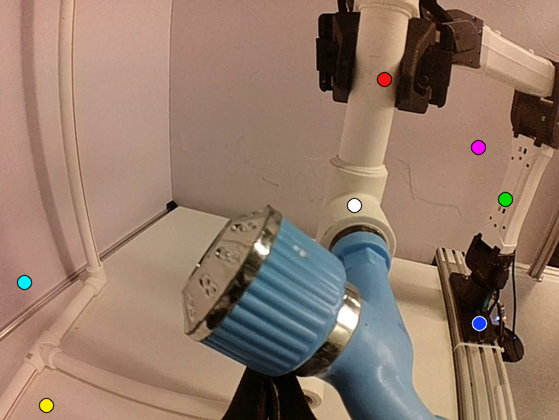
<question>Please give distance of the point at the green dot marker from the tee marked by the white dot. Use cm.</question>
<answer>41.2 cm</answer>
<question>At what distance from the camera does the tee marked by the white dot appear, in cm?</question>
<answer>14.3 cm</answer>
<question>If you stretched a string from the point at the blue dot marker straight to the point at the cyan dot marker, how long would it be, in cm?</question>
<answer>84.8 cm</answer>
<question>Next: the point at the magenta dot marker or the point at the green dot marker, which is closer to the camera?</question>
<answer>the point at the green dot marker</answer>
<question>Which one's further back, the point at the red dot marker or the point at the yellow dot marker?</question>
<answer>the point at the yellow dot marker</answer>
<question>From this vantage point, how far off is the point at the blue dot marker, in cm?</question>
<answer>41.8 cm</answer>
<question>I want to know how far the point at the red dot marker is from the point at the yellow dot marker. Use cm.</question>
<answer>50.9 cm</answer>
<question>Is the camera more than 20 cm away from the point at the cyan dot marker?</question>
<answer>yes</answer>
